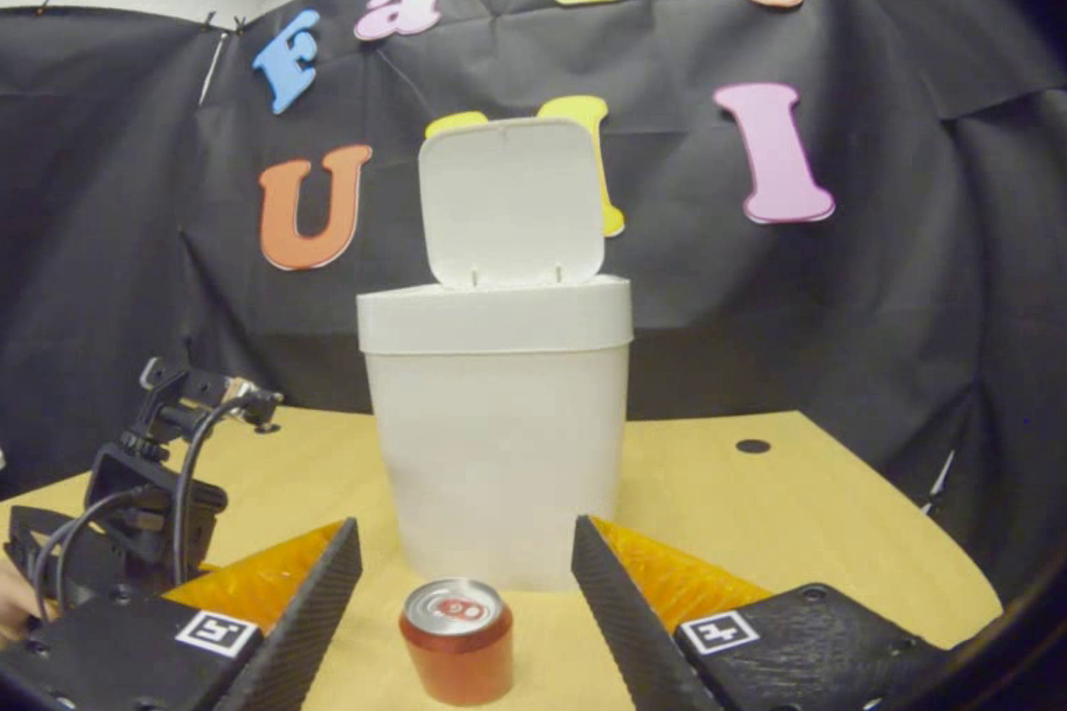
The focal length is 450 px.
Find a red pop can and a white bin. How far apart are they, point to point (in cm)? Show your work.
Red pop can: at (456, 621), depth ≈ 19.1 cm
White bin: at (494, 346), depth ≈ 29.2 cm
Gap in the image plane ≈ 16.6 cm
Depth gap = 29.2 − 19.1 = 10.1 cm
Distance = √(gap in the image plane² + depth gap²) = √(16.6² + 10.1²) = 19.4 cm
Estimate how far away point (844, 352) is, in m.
0.581
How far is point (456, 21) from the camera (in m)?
0.779
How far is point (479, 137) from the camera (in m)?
0.450
